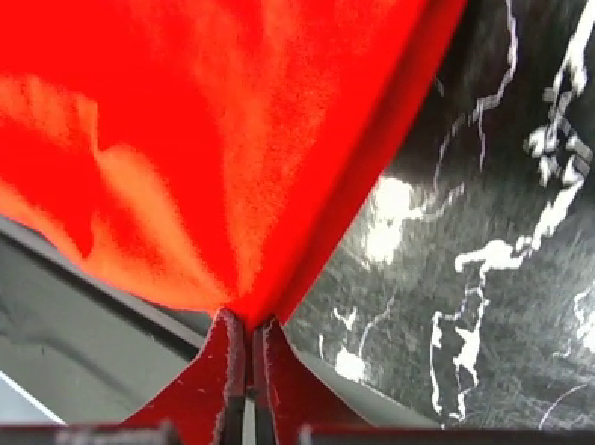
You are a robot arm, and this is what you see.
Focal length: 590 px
Prompt: Does the spot at pixel (35, 269) fall at a range of less than 50cm from the camera? Yes or no?
Response: yes

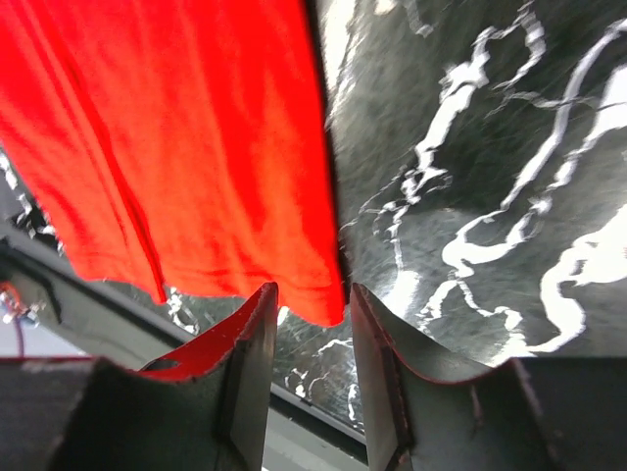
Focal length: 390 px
Prompt: Does the spot at pixel (377, 29) fall at a range of less than 6.3cm from the camera? Yes or no?
Response: no

